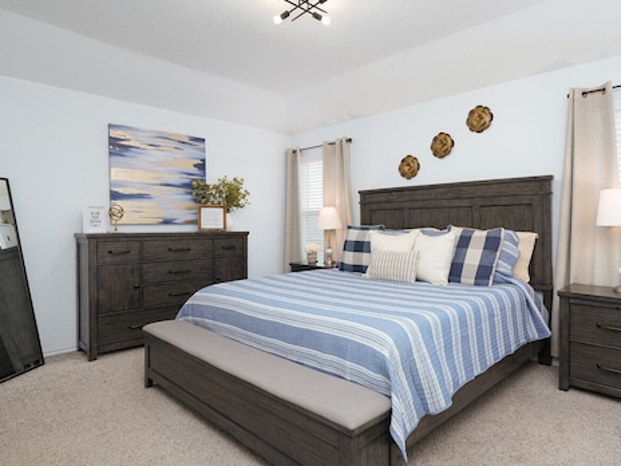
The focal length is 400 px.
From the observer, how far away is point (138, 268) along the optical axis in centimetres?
394

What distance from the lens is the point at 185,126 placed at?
4.72 m

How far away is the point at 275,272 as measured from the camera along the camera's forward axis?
563 cm

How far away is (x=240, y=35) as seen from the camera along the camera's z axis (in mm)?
3467

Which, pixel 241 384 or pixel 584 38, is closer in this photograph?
pixel 241 384

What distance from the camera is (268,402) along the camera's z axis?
183cm

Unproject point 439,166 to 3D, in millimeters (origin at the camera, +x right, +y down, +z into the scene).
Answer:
(1334, -682, 4009)

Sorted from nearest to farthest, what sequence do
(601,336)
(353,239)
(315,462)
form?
1. (315,462)
2. (601,336)
3. (353,239)

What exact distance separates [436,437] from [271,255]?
12.2 ft

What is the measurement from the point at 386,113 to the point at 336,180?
1.00 meters

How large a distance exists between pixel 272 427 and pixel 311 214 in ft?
12.6

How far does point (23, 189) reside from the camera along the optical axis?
12.2ft

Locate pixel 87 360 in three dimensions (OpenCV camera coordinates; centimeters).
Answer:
(-190, 110, 366)

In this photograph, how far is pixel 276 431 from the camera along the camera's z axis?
1810mm

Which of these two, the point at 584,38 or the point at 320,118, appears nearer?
the point at 584,38

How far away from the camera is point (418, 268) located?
312 cm

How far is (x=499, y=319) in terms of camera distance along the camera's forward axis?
2.48 m

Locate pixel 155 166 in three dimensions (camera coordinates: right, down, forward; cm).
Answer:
(-165, -72, 448)

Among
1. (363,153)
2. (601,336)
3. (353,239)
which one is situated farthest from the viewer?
(363,153)

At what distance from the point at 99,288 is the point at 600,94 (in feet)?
14.5

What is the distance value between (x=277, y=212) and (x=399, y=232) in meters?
2.42

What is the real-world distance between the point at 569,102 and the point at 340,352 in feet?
9.03

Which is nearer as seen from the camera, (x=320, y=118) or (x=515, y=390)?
(x=515, y=390)
